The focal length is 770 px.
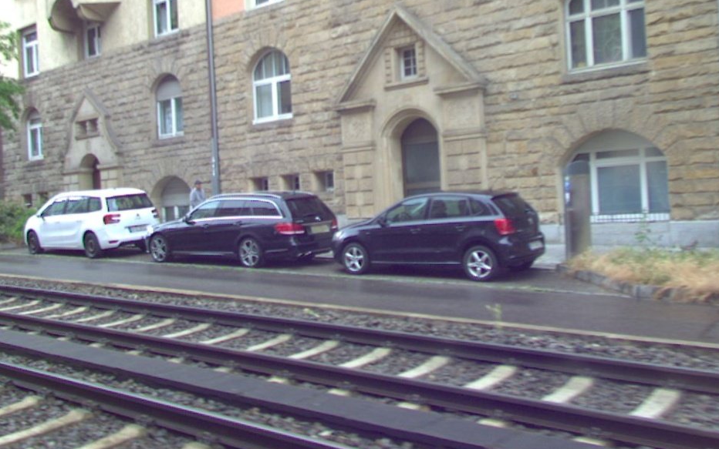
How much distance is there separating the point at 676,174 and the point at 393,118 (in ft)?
21.5

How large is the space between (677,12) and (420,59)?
221 inches

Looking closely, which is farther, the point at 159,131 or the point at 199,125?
the point at 159,131

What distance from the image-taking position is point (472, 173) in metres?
17.3

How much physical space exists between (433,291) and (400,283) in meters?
1.16

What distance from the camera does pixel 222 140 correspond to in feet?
73.7

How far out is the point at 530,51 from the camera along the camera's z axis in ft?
54.3

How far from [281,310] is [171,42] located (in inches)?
653

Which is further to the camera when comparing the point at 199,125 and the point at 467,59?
the point at 199,125

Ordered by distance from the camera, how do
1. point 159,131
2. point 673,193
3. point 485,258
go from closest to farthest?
point 485,258
point 673,193
point 159,131

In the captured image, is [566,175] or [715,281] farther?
[566,175]

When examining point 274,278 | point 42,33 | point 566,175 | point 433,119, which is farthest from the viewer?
point 42,33

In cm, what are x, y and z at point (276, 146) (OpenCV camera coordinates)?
(-231, -210, 2116)

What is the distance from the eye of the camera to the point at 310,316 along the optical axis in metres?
9.00

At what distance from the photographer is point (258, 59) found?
21.8 meters

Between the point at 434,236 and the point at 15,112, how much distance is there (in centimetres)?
1903

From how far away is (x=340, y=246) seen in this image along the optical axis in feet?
45.9

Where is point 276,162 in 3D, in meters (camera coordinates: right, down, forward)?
(-2.32, -1.66, 21.24)

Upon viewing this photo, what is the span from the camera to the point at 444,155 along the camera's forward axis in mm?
17908

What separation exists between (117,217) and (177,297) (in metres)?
8.53

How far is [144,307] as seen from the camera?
32.8ft

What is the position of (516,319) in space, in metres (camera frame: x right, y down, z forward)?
(1.54, 0.91, 7.74)

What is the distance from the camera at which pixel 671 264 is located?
35.7ft
